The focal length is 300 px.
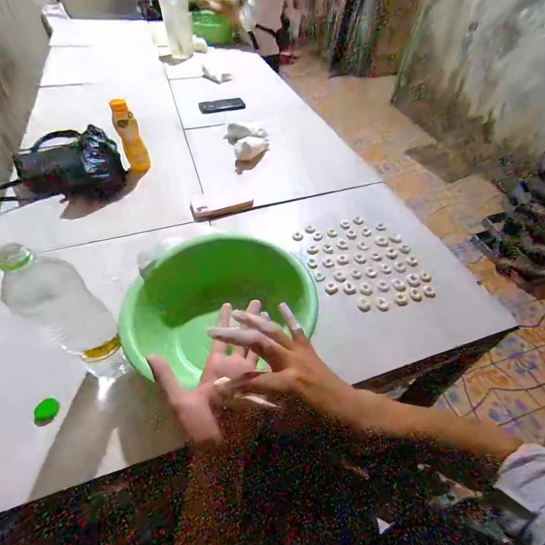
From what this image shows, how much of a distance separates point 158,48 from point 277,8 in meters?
0.658

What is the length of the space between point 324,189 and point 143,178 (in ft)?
1.630

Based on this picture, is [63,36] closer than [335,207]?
No

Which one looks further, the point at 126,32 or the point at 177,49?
the point at 126,32

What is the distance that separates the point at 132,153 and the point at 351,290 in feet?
2.219

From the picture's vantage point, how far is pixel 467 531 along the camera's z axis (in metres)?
0.252

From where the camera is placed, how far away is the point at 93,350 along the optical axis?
1.431ft

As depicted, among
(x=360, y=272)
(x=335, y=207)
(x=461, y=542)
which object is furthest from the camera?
(x=335, y=207)

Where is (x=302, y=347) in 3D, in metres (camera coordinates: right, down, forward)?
(0.032, 0.075, 0.293)

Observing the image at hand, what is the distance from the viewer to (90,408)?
1.543 ft

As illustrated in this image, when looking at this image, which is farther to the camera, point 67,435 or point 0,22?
point 0,22

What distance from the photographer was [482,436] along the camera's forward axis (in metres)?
0.295

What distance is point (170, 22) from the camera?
58.45 inches

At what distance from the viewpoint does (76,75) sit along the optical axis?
4.348 ft

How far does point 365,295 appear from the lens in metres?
0.581

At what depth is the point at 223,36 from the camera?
1.630 meters

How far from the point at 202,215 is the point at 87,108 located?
75.8cm

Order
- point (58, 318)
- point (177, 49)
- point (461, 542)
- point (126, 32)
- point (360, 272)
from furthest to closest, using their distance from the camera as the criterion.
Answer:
point (126, 32) → point (177, 49) → point (360, 272) → point (58, 318) → point (461, 542)

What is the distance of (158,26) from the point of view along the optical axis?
182.9cm

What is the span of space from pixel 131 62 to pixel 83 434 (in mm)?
1608

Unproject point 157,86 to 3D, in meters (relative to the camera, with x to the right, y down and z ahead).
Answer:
(-0.460, -0.753, 1.291)

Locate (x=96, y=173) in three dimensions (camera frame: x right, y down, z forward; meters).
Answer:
(-0.451, -0.252, 0.813)

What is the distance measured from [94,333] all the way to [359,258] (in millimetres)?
499
